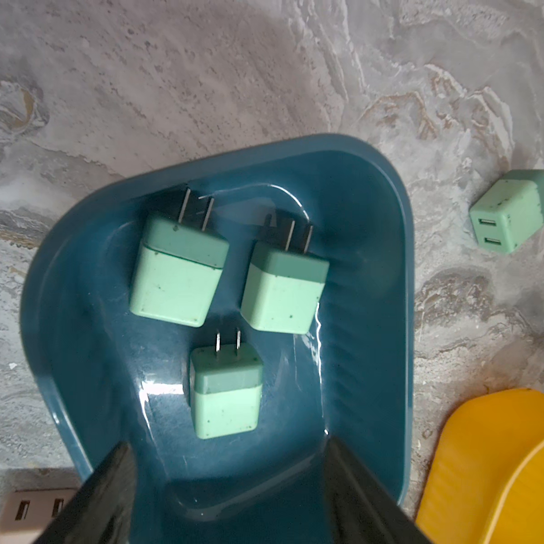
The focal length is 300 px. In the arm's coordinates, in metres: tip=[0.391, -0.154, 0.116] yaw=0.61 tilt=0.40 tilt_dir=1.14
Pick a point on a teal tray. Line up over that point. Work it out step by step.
Teal tray: pixel (366, 329)
Spot straight below the gripper: (175, 325)
Gap right in the image: about 0.103 m
Gap up in the image: about 0.000 m
Image right, in the arm's axes = (cos(yaw), sin(yaw)) = (cos(0.61), sin(0.61)) = (0.820, 0.573)
Image up, in the arm's axes = (-sin(yaw), cos(yaw)) = (-0.573, 0.820)
Move = gap right * image right + gap up * image up = 0.103 * (0.820, 0.573) + 0.000 * (-0.573, 0.820) = (0.084, 0.059) m
New position = tip + move = (0.391, -0.154) + (0.084, 0.059) = (0.475, -0.095) m
Length of the move = sqrt(0.084^2 + 0.059^2) = 0.103 m
Lined up before the move (within 0.02 m)? 0.103 >= 0.02, so no
